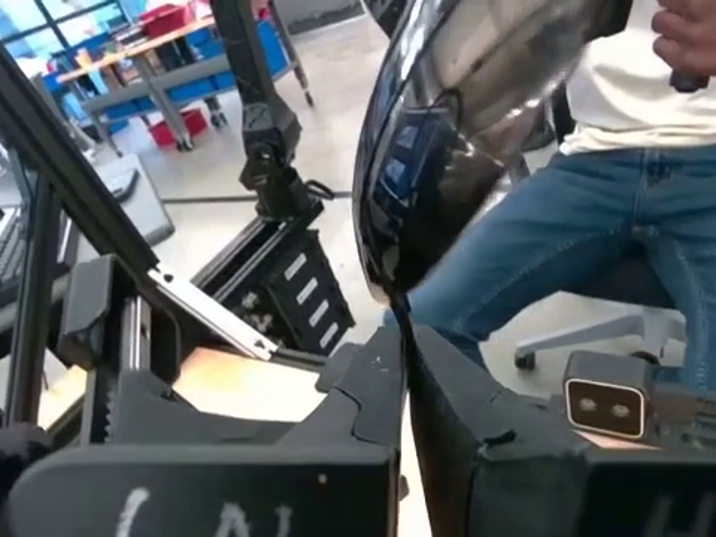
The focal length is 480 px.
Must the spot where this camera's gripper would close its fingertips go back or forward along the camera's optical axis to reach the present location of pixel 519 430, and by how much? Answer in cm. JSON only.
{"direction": "back", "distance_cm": 4.8}

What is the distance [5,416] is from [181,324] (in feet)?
0.581

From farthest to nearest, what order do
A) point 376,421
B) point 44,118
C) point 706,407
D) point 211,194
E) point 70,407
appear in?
point 211,194
point 70,407
point 44,118
point 706,407
point 376,421

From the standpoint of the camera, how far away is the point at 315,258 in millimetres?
700

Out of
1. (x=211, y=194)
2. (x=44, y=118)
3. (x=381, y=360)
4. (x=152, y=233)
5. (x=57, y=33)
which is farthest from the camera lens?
(x=57, y=33)

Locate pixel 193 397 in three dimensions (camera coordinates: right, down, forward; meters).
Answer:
(-0.168, 0.131, 0.489)

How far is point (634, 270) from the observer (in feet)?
2.546

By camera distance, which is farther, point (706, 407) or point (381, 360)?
point (706, 407)

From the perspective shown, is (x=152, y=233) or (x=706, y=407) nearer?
(x=706, y=407)

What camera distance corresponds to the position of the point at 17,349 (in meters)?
0.408

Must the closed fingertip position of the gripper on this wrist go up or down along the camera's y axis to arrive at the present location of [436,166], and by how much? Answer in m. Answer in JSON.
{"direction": "up", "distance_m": 0.040}

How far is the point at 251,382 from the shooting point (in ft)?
1.568

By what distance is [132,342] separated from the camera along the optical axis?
0.174 meters

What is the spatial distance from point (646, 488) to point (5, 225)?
1105 mm

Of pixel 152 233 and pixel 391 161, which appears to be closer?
pixel 391 161

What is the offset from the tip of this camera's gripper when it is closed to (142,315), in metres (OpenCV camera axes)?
(-0.092, -0.002, 0.074)

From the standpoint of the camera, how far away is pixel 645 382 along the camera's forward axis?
279 mm

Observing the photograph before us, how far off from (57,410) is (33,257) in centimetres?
21.0

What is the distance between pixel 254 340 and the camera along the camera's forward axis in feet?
1.667

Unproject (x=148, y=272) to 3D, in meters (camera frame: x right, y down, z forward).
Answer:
(-0.217, 0.004, 0.499)

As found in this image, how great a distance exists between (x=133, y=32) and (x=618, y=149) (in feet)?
12.962

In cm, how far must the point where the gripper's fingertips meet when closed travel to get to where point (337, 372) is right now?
33.7

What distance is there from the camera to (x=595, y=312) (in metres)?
1.386

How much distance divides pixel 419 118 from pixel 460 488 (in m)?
0.063

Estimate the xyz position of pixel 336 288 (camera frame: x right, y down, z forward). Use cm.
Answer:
(-3.3, 3.1, 73.2)

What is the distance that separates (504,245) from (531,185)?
0.141 m

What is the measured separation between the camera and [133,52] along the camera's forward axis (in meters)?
3.660
